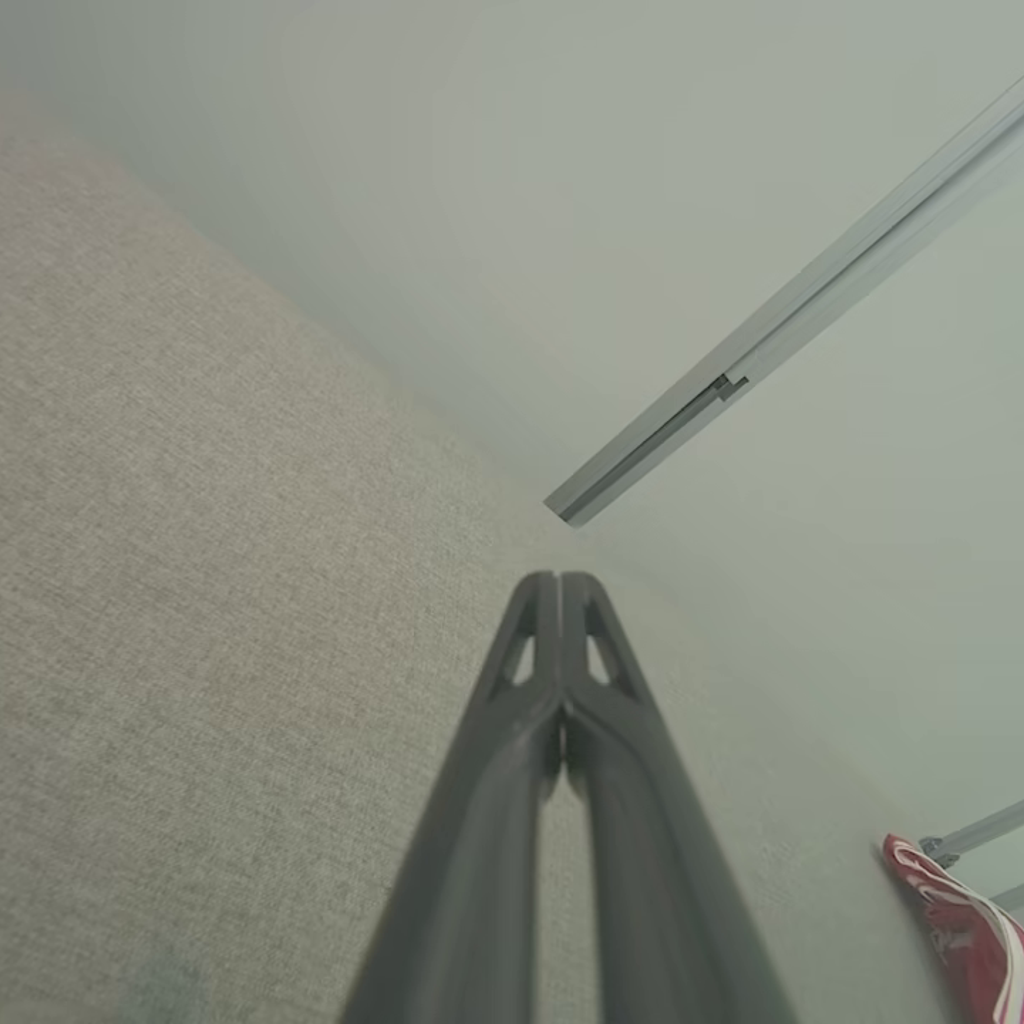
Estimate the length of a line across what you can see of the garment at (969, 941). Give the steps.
Actual span ≈ 5.9 cm
Opposite edges: (941, 961), (1010, 915)
Span in pixels = √((1010 - 941)² + (961 - 915)²) = 83 px
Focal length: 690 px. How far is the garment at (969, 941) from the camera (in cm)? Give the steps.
Distance from the camera = focal length × actual span / span in pixels = 690 × 5.9 / 83 = 49.0 cm
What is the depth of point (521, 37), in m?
0.57
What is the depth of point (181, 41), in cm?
54.2
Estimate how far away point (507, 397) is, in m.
0.74
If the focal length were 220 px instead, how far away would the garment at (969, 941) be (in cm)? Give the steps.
Distance from the camera = focal length × actual span / span in pixels = 220 × 5.9 / 83 = 15.6 cm
